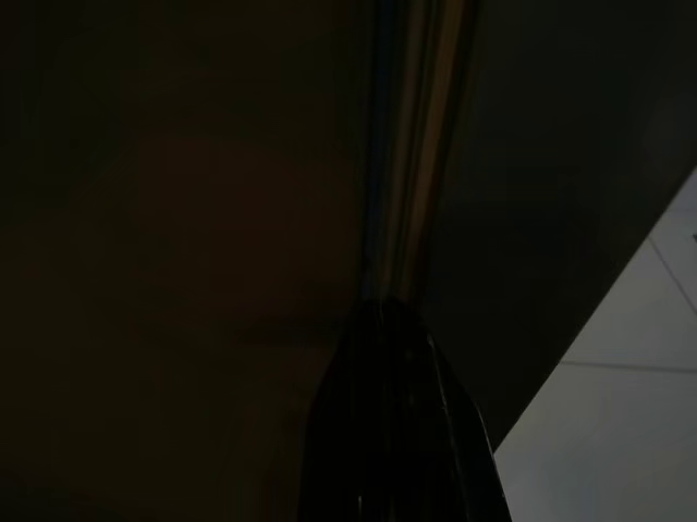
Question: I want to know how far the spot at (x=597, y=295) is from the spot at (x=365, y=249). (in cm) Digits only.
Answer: 5.6

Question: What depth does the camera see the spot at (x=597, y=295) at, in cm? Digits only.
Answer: 10.0

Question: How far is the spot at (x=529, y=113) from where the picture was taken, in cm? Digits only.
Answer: 7.4

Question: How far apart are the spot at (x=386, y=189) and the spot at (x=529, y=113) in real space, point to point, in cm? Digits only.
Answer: 2.8

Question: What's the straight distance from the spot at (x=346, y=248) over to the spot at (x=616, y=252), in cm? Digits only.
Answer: 5.8

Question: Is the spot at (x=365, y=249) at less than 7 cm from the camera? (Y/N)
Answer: N.

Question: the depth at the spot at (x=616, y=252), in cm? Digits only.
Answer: 9.3

